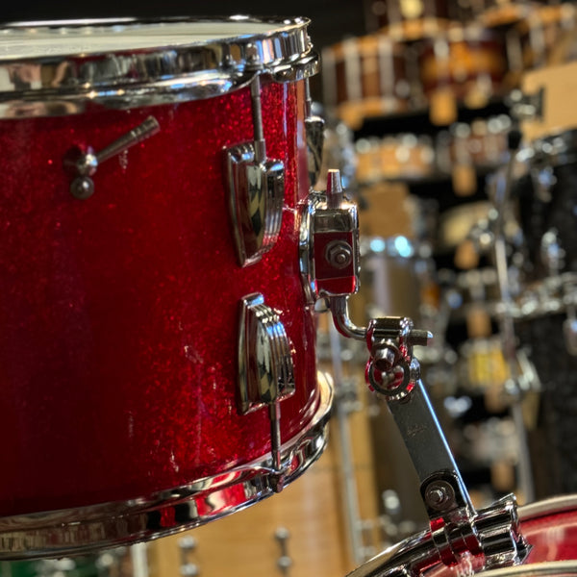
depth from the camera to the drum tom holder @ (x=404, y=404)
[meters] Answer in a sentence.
From the lens, the drum tom holder @ (x=404, y=404) is about 0.953 m away.
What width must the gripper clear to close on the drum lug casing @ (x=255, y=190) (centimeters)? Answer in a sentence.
The true width of the drum lug casing @ (x=255, y=190) is 3.0 cm.
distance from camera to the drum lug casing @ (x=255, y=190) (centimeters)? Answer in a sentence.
The drum lug casing @ (x=255, y=190) lies at roughly 90.0 cm from the camera.
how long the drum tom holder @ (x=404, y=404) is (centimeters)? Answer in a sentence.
The span of the drum tom holder @ (x=404, y=404) along its longest direction is 22.8 cm.
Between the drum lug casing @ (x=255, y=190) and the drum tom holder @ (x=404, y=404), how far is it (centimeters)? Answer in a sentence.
Measured point to point, the drum tom holder @ (x=404, y=404) and the drum lug casing @ (x=255, y=190) are 15.3 cm apart.
